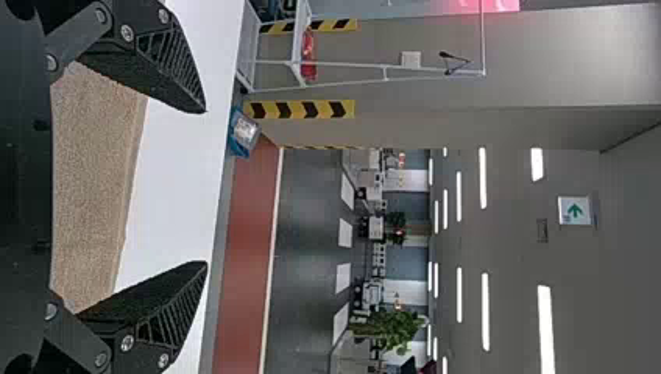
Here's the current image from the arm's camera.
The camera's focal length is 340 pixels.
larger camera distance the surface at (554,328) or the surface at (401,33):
surface at (554,328)
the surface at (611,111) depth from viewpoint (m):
2.02
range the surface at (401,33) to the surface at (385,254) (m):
12.86
